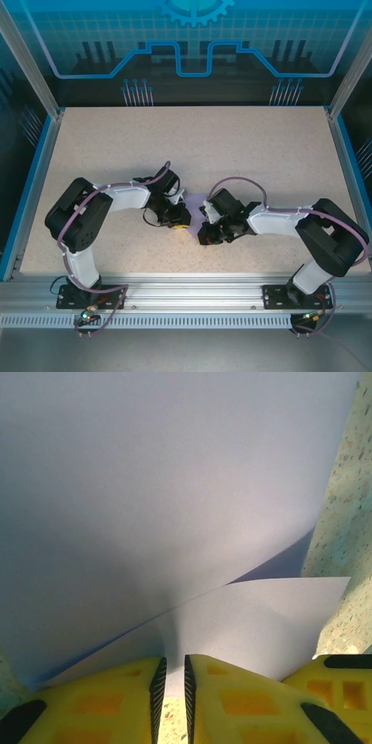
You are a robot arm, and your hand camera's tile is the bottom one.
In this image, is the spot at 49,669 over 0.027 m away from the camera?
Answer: yes
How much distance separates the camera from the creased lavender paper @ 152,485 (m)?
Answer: It's roughly 0.064 m from the lens.
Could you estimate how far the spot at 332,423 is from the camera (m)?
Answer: 0.095 m from the camera.
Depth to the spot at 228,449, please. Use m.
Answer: Roughly 0.072 m.
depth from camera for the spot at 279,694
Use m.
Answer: 0.067 m or so.
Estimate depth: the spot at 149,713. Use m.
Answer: Roughly 0.066 m from the viewpoint.
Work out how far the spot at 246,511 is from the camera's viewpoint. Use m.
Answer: 0.086 m.
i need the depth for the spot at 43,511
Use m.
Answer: Looks like 0.052 m.
